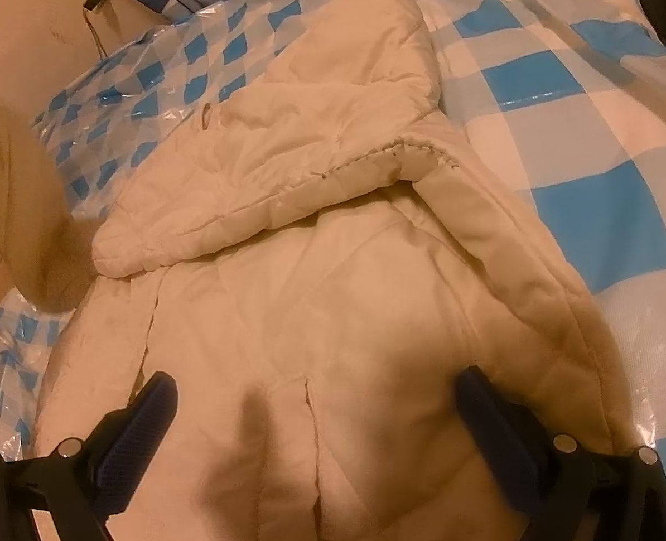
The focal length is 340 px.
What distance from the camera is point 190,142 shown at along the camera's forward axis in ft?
1.338

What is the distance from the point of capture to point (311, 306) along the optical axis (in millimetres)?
158

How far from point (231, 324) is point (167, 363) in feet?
0.213

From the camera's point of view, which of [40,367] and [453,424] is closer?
[453,424]

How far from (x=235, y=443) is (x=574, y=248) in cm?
16.5

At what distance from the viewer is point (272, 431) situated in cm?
13.0

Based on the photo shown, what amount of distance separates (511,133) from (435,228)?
0.245ft

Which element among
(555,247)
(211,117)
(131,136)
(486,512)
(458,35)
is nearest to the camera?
(486,512)

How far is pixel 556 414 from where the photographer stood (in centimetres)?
8.3

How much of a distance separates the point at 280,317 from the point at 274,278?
27 millimetres

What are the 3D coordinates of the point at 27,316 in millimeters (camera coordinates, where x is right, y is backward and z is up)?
(-671, -525, -98)

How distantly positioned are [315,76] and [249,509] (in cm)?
26.8

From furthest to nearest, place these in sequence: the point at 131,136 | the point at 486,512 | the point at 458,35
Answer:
1. the point at 131,136
2. the point at 458,35
3. the point at 486,512

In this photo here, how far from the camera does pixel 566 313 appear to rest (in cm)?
8.7

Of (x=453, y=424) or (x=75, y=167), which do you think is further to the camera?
(x=75, y=167)

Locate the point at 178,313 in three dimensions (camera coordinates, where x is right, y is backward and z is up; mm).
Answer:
(-111, -228, -31)

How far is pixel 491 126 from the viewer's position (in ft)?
0.535

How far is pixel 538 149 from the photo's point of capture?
13.7 centimetres

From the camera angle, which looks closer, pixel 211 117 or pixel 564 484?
pixel 564 484

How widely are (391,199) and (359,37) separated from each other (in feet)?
0.437

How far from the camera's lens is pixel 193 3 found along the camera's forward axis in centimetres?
62.6

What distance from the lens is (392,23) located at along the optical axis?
0.189 m

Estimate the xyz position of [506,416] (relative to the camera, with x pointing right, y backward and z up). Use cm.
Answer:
(4.7, -7.8, -3.9)
